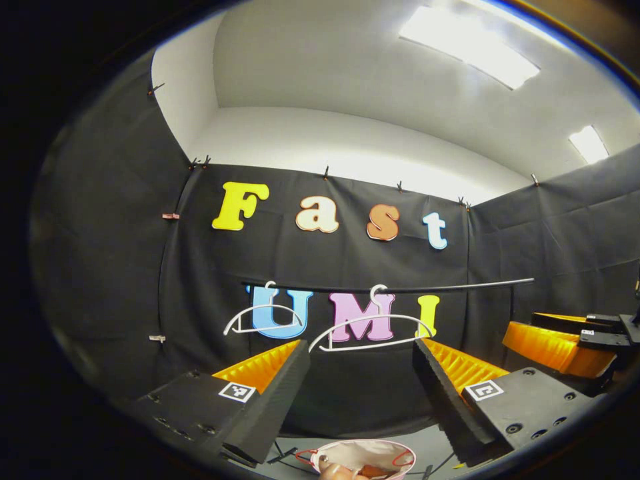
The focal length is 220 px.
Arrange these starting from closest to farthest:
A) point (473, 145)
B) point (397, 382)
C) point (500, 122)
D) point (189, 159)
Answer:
point (397, 382) → point (189, 159) → point (500, 122) → point (473, 145)

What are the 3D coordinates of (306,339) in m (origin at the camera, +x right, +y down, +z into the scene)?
(-0.085, 0.541, 0.933)

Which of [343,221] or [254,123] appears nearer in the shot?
[343,221]

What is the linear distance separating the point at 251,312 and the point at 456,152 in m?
2.636

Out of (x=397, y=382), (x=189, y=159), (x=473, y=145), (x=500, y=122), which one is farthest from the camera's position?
(x=473, y=145)

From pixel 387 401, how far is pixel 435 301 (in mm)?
739

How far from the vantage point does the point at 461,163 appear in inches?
73.68

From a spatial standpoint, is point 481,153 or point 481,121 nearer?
point 481,121

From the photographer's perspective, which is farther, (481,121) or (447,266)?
(481,121)

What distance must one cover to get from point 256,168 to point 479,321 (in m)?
1.749

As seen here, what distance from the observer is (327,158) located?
1844mm

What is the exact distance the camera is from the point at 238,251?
103.9cm

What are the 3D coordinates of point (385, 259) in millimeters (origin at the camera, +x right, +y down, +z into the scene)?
(353, 123, 1119)

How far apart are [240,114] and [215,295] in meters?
2.211

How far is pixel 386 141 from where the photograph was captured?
197.5 cm

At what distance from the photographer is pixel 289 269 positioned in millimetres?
1048

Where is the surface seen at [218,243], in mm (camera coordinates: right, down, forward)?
(-540, 16, 1036)

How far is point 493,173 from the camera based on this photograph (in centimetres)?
192.8

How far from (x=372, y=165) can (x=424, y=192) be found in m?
0.707

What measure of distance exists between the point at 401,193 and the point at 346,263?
0.652 m

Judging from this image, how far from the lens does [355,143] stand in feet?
6.330

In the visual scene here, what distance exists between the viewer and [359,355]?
91.7 centimetres

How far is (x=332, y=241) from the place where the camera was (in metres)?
1.125
